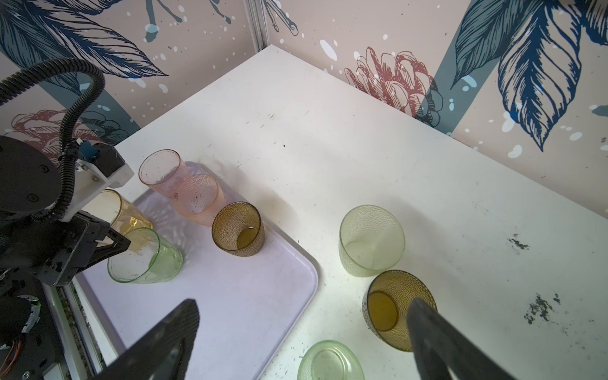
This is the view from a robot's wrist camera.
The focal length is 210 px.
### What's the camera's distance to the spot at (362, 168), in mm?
448

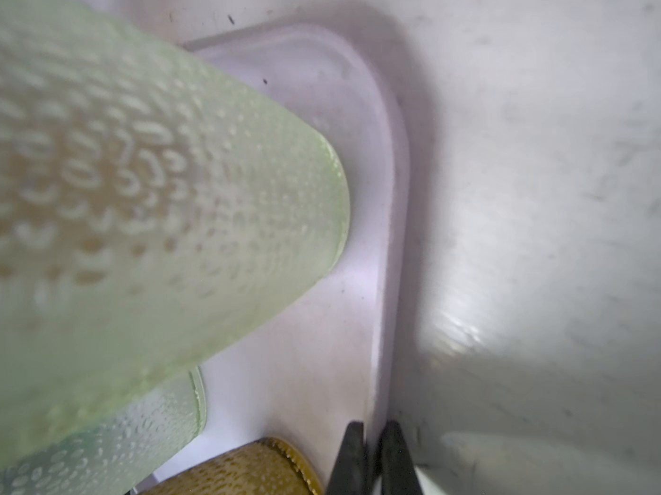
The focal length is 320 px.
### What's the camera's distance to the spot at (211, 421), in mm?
171

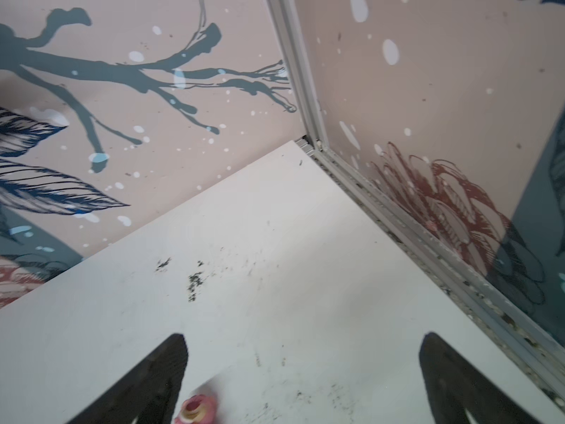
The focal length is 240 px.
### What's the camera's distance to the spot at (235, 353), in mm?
299

